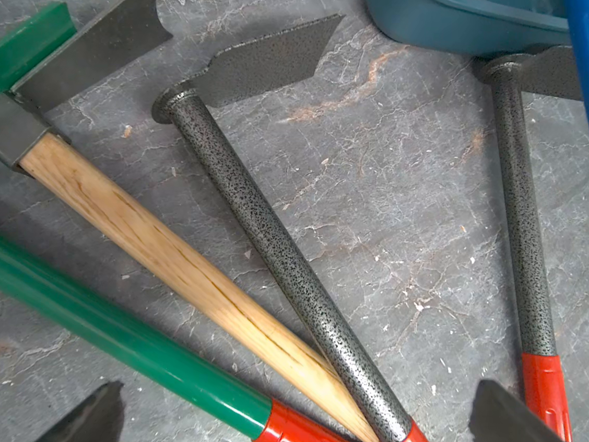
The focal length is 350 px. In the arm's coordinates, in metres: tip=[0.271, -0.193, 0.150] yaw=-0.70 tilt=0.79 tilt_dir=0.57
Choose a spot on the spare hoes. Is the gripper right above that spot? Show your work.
Spare hoes: pixel (279, 254)
Spot straight below the gripper: (234, 356)
Error right in the picture ~ 0.019 m
Error up in the picture ~ 0.055 m
Picture right, in the arm's axes = (cos(yaw), sin(yaw)) = (cos(-0.70), sin(-0.70)) = (0.765, -0.644)
Picture up, in the arm's axes = (-sin(yaw), cos(yaw)) = (0.644, 0.765)
Move = error right * picture right + error up * picture up = 0.019 * (0.765, -0.644) + 0.055 * (0.644, 0.765) = (0.050, 0.030) m
Goal = tip + move = (0.271, -0.193) + (0.050, 0.030) = (0.321, -0.163) m
Length of the move = sqrt(0.050**2 + 0.030**2) = 0.058 m
Lined up (within 0.02 m)? 0.058 >= 0.02, so no
